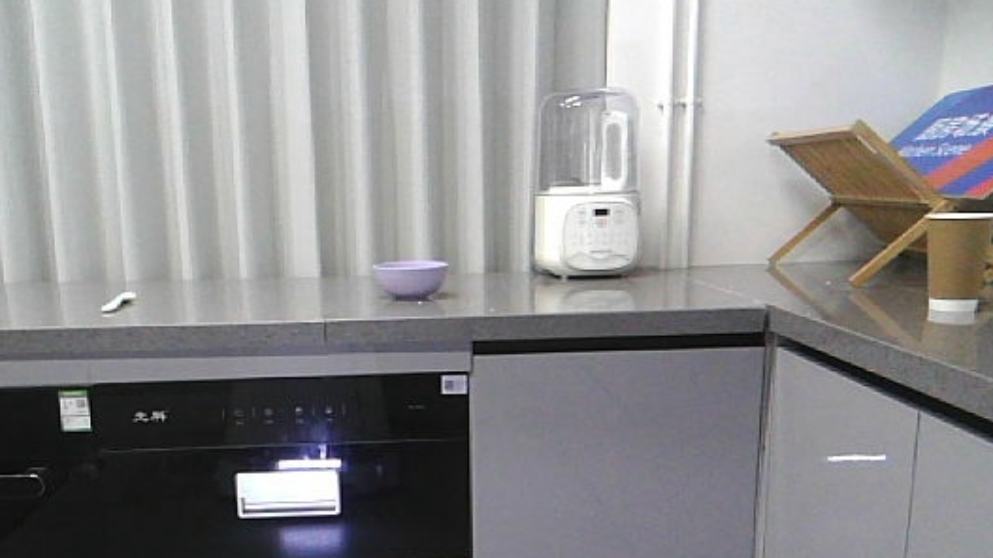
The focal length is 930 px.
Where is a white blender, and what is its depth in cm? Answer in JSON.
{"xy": [586, 157], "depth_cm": 186.3}
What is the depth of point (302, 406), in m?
1.457
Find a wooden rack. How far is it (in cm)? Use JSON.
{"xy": [858, 185], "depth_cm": 176.7}
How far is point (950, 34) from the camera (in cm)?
193.6
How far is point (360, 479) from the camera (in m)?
1.490
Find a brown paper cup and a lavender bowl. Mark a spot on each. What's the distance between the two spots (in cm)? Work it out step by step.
Brown paper cup: at (961, 261), depth ≈ 126.2 cm
Lavender bowl: at (409, 278), depth ≈ 157.7 cm
Difference across the image ≈ 74.4 cm
Depth difference = 157.7 - 126.2 = 31.5 cm
Straight-line distance = √(difference across the image² + depth difference²) = √(74.4² + 31.5²) = 80.8 cm
